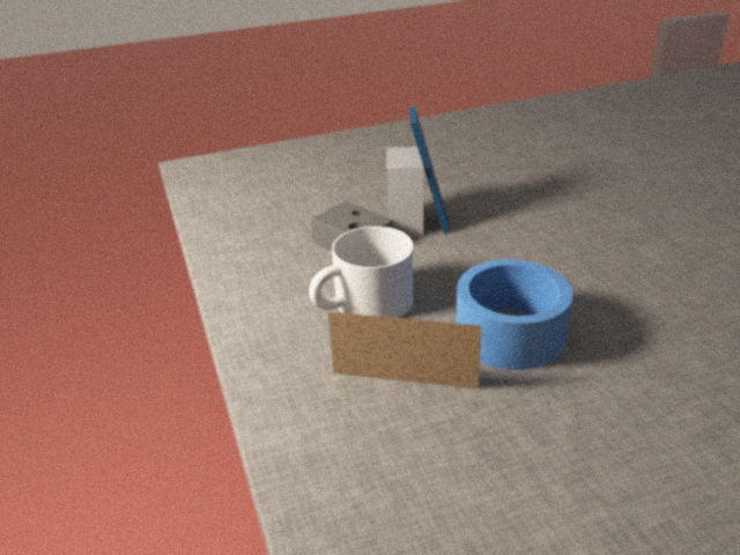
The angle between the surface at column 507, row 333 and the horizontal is 90 deg.
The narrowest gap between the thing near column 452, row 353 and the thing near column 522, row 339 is 20 mm.
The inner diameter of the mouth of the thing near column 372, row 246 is 71 mm.
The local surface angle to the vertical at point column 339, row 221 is 90 deg.
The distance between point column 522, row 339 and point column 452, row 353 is 59 mm.
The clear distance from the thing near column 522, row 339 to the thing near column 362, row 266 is 49 mm.
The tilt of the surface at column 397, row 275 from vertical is 0 deg.
